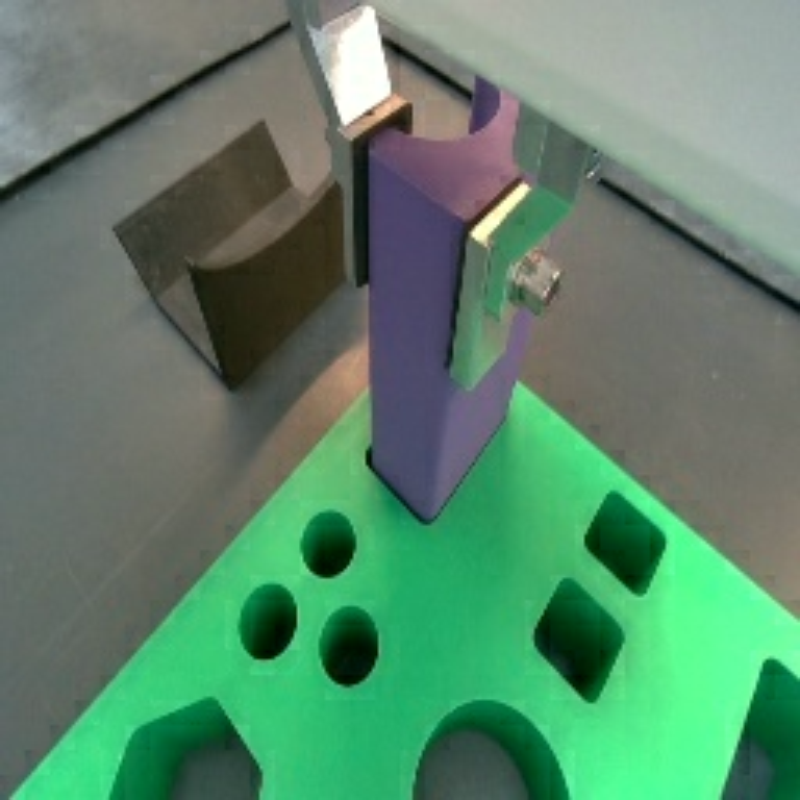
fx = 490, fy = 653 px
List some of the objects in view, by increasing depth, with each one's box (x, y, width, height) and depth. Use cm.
green board with holes: [19, 388, 781, 412]; 21.1 cm
dark brown plastic bracket: [116, 122, 228, 266]; 33.0 cm

